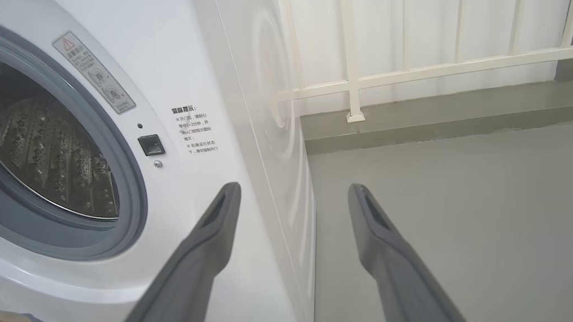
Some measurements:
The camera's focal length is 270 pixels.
> Estimate the distance between the camera and the white railing @ (433,73). Answer in m. Digits only.
0.947
> Please compute the straight-line distance between the white railing @ (433,73) and pixel (333,316). Answer in m. Digits only.
0.848
> How far is it from pixel (217,58) over to pixel (187,160) (m)? Digits only.
0.097
> Let me know the depth of pixel (255,169). Answer in m. Digits only.
0.279
